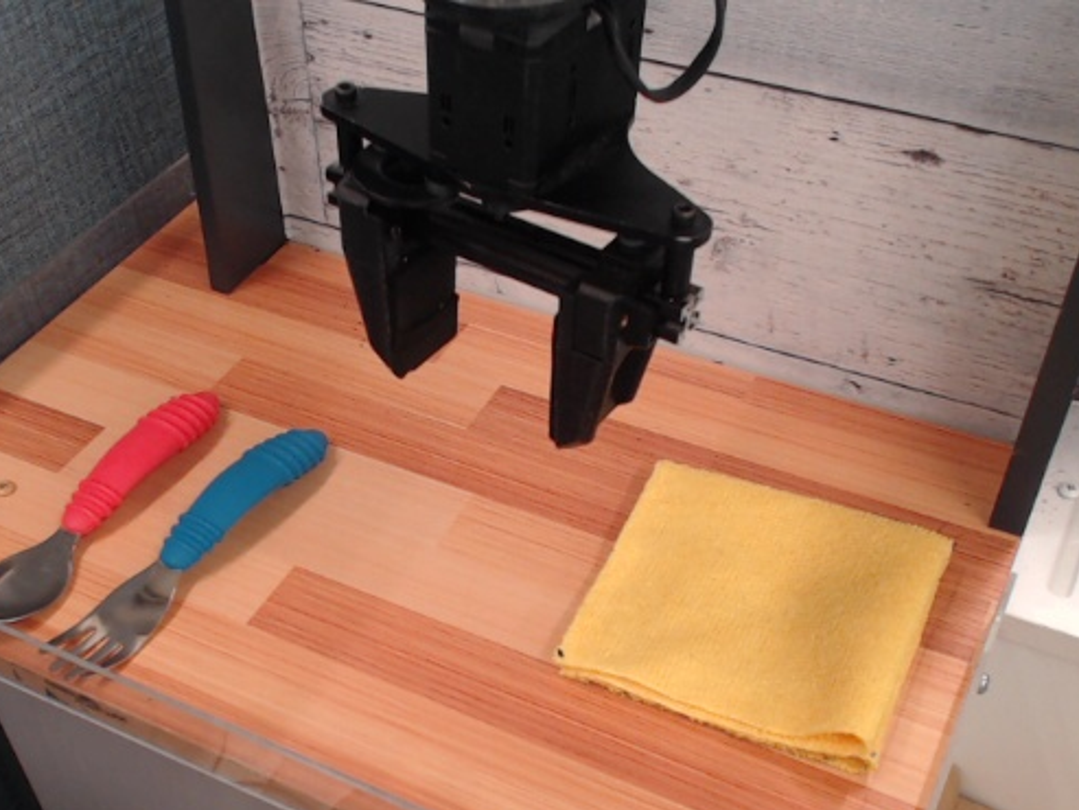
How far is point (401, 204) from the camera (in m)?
0.318
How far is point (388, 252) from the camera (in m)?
0.322
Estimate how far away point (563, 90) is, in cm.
28.0
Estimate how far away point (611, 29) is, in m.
0.286
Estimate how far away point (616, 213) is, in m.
0.284
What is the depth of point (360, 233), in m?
0.322
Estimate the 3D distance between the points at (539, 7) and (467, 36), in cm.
2.1
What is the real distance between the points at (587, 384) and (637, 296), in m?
0.024
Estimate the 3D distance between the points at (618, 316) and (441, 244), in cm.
5.5
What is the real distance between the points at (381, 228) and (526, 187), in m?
0.045
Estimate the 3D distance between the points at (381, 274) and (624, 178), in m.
0.067
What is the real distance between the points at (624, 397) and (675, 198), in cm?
6.2
